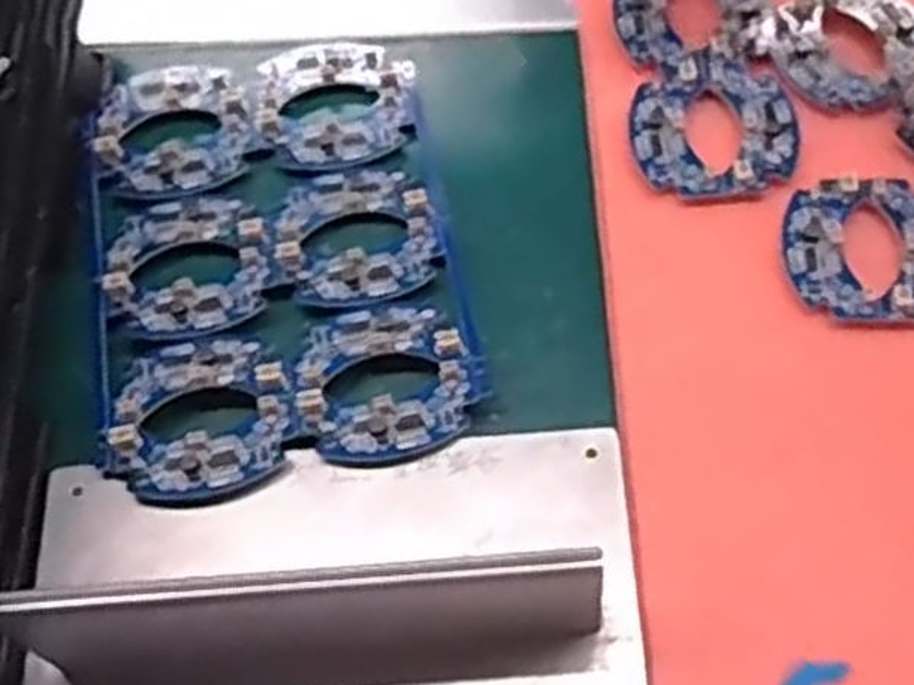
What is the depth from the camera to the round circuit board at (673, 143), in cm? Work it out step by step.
Edges: (628, 128), (799, 128)
True size across the view ≈ 6.8 cm
Size in pixels = 799 - 628 = 171 px
Focal length ≈ 1120 px
Distance from the camera = focal length × true size / size in pixels = 1120 × 6.8 / 171 = 44.5 cm
